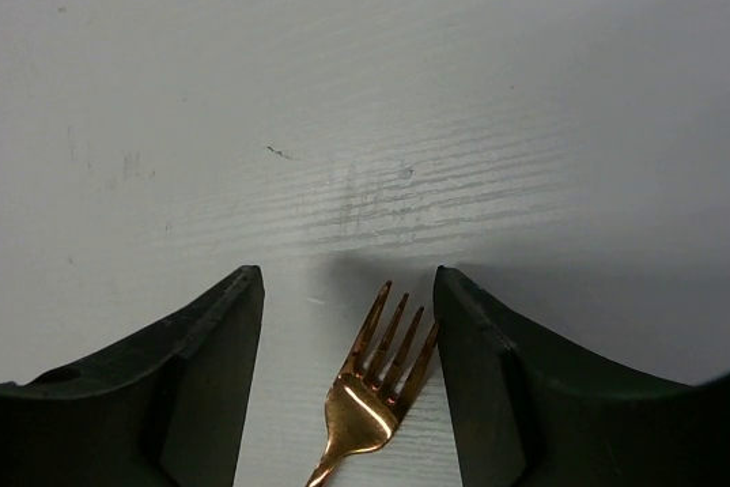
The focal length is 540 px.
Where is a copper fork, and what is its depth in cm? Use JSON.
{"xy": [365, 407], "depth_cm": 15.7}
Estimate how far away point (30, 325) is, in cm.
22.7
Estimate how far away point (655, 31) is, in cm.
12.8
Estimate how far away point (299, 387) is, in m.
0.172
